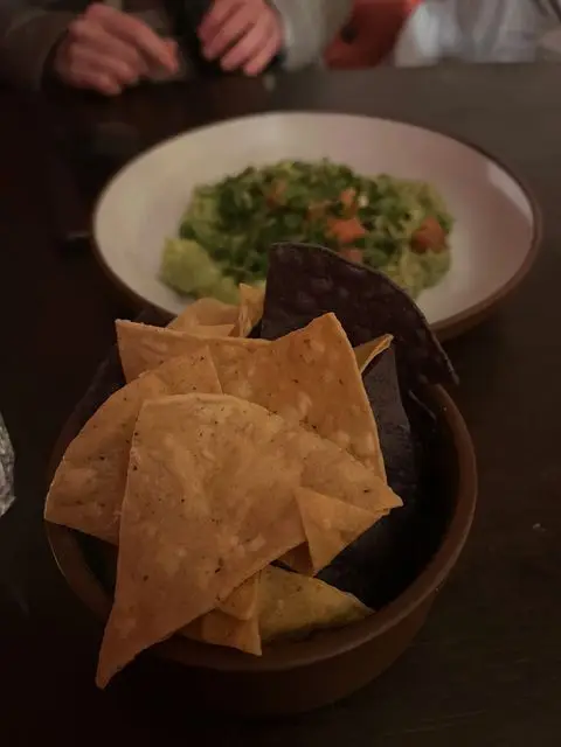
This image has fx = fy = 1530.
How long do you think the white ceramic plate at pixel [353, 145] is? It measures roughly 216 millimeters.
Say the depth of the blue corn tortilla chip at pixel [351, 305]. Approximately 491 millimeters.
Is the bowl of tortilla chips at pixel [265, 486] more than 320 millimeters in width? no
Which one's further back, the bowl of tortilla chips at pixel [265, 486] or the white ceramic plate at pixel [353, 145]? The white ceramic plate is farther.
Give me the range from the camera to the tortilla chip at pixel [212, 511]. It's 437 millimeters away.
